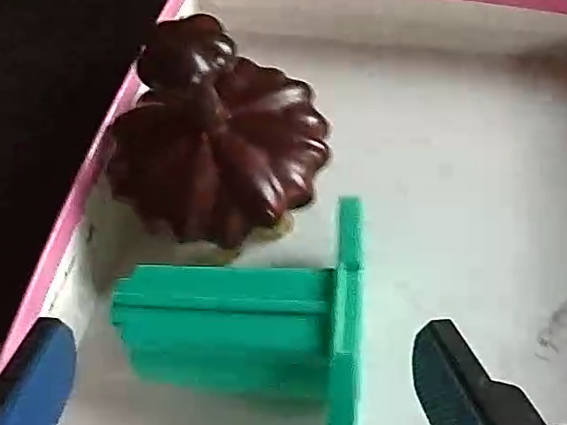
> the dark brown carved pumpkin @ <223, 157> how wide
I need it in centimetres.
About 5.7 centimetres.
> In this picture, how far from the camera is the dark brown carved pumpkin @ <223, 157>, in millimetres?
About 146 millimetres.
